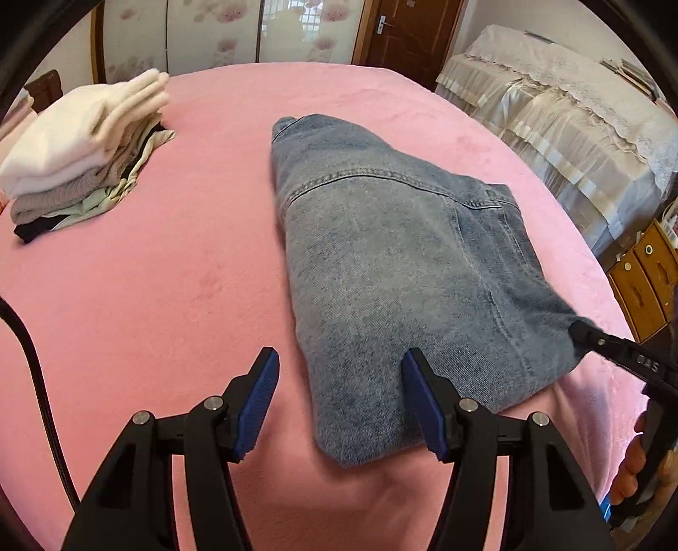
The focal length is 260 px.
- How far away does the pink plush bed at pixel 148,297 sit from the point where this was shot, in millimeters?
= 179
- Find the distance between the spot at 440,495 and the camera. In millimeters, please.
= 123
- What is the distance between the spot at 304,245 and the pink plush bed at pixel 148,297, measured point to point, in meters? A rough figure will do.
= 0.14
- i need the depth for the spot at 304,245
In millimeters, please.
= 165
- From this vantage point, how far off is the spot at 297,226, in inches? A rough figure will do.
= 7
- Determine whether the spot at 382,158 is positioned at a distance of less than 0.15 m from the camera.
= No.
